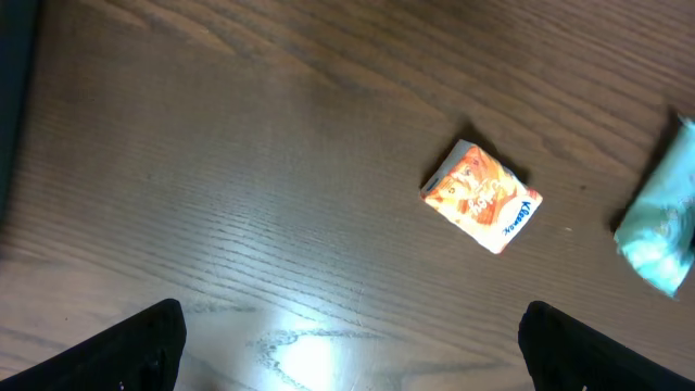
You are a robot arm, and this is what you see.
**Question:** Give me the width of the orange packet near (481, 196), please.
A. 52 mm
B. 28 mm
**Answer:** A

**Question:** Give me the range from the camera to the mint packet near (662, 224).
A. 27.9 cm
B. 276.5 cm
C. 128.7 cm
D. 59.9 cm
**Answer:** A

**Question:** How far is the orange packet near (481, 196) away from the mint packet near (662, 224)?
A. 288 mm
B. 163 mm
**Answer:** B

